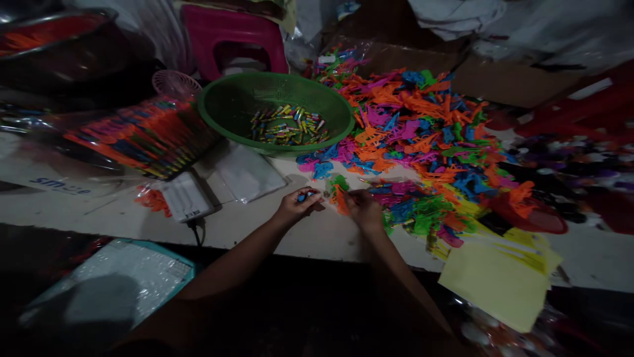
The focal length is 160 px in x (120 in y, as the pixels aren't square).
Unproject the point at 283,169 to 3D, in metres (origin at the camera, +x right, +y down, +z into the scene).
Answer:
(-0.075, -0.034, 0.439)

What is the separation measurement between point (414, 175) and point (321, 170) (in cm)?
29.4

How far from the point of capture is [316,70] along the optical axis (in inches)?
21.93

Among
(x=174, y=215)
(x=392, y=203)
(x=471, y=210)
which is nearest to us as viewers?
(x=174, y=215)

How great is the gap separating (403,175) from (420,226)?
7.78 inches

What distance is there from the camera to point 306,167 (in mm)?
438

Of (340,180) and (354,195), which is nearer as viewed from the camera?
(354,195)

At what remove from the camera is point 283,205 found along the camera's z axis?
0.32 m

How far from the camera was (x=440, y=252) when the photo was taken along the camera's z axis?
14.26 inches

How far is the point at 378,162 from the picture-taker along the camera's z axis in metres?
0.48

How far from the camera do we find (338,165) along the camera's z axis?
1.537ft

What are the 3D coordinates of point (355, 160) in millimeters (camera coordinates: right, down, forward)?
(138, -73, 477)

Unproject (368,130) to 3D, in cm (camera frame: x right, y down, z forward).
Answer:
(15.8, -16.9, 42.1)

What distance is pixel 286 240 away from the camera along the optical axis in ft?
1.11

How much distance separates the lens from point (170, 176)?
0.34 metres

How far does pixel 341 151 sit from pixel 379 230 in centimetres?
28.9

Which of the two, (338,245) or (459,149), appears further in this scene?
(459,149)

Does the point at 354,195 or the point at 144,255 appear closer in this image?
the point at 354,195

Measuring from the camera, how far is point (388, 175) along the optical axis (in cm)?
46.9

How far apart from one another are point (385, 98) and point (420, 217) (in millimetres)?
409

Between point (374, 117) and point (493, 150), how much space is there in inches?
12.64

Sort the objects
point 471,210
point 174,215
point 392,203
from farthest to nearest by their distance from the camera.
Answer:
point 471,210 > point 392,203 > point 174,215

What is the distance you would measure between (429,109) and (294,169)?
0.40 metres
